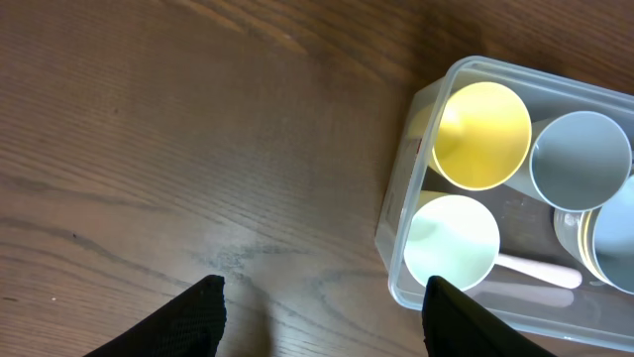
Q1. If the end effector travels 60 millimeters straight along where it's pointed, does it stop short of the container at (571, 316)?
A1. yes

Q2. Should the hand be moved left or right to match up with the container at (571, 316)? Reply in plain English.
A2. To bring the tool in line with the container at (571, 316), nudge it right.

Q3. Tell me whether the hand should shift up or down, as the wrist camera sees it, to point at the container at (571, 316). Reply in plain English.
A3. To face the container at (571, 316) head-on, the arm should shift in its camera frame down.

